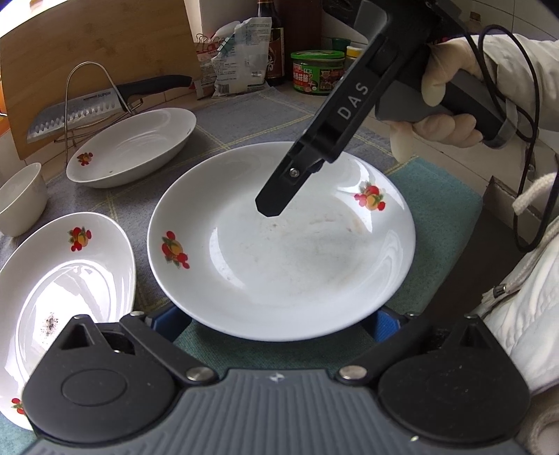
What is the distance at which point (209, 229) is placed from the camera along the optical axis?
0.193 metres

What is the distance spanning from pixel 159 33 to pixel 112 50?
0.085 m

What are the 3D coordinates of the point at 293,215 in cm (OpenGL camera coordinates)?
(1.3, 1.5, -20.3)

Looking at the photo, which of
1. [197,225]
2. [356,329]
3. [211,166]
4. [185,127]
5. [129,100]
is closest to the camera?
[356,329]

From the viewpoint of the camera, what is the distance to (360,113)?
10.2cm

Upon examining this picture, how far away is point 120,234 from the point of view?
16.0 cm

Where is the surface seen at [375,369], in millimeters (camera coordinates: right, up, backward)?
(27, -36, -60)

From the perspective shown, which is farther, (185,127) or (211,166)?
(185,127)

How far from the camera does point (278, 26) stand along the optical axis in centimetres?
38.6

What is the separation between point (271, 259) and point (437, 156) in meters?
0.274

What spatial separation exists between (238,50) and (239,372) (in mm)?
501

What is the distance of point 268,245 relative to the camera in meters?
0.184

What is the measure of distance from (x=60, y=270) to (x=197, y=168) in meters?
0.154

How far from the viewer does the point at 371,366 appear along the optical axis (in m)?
0.061

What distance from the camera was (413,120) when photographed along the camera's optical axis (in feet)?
0.473

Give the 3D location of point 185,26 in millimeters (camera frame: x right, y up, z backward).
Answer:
(-161, 367, -328)

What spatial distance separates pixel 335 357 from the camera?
0.133 meters

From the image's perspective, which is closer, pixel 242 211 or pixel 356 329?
pixel 356 329

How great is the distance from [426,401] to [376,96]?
0.117 m

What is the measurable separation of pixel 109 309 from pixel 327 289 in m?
0.148

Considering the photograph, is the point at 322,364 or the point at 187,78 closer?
the point at 322,364

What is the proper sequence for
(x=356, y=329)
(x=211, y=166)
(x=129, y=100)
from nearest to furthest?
(x=356, y=329)
(x=211, y=166)
(x=129, y=100)

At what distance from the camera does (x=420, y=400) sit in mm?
43
